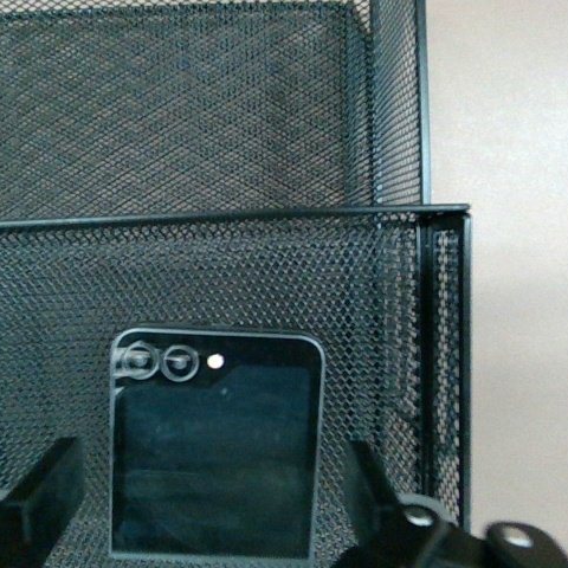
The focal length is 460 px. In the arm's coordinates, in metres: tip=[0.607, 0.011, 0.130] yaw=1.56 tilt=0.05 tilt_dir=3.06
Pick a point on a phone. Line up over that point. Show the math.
Phone: pixel (217, 407)
Where the gripper would land: (217, 452)
Gap right in the image ~ 0.001 m
Gap up in the image ~ 0.018 m
Image right, in the arm's axes = (cos(yaw), sin(yaw)) = (cos(1.56), sin(1.56)) = (0.011, 1.000)
Image up, in the arm's axes = (-sin(yaw), cos(yaw)) = (-1.000, 0.011)
Move = gap right * image right + gap up * image up = 0.001 * (0.011, 1.000) + 0.018 * (-1.000, 0.011) = (-0.018, 0.001) m
Target = tip + move = (0.607, 0.011) + (-0.018, 0.001) = (0.589, 0.012) m
Length of the move = sqrt((-0.018)**2 + 0.001**2) = 0.018 m
Already lined up (within 0.02 m)? 0.018 < 0.02, so yes
